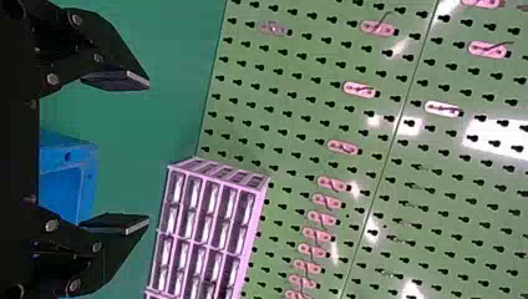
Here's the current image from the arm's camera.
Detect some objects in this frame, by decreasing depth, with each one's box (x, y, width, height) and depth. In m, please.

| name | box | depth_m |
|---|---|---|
| pink pegboard hook | [289, 274, 29, 15] | 0.765 |
| pink pegboard hook | [293, 259, 30, 15] | 0.754 |
| pink pegboard hook | [298, 243, 30, 16] | 0.746 |
| pink pegboard hook | [303, 227, 29, 16] | 0.739 |
| pink pegboard hook | [308, 211, 31, 16] | 0.728 |
| pink pegboard hook | [313, 193, 29, 18] | 0.720 |
| pink pegboard hook | [318, 176, 34, 16] | 0.711 |
| pink pegboard hook | [328, 140, 31, 16] | 0.696 |
| green metal pegboard | [199, 0, 329, 299] | 0.690 |
| pink pegboard hook | [258, 20, 31, 16] | 0.683 |
| pink pegboard hook | [344, 81, 33, 17] | 0.664 |
| pink pegboard hook | [425, 101, 38, 17] | 0.648 |
| pink pegboard hook | [360, 20, 37, 17] | 0.647 |
| pink pegboard hook | [468, 41, 46, 19] | 0.613 |
| pink plastic rack | [146, 158, 123, 141] | 0.604 |

